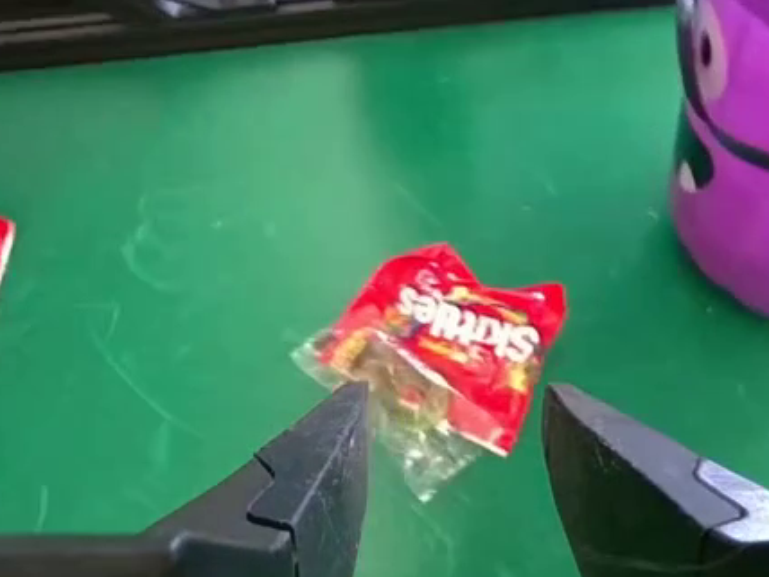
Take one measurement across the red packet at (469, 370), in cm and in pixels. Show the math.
True size ≈ 8.7 cm
Edges: (378, 268), (522, 429)
Apparent size = √((522 - 378)² + (429 - 268)²) = 216 px
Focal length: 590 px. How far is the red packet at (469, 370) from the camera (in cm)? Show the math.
Distance = focal length · true size / apparent size = 590 · 8.7 / 216 = 23.8 cm
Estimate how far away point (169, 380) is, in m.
0.240
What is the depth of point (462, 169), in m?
0.286
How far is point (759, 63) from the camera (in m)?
0.138
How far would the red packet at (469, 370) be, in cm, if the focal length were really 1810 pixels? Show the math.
Distance = focal length · true size / apparent size = 1810 · 8.7 / 216 = 72.9 cm
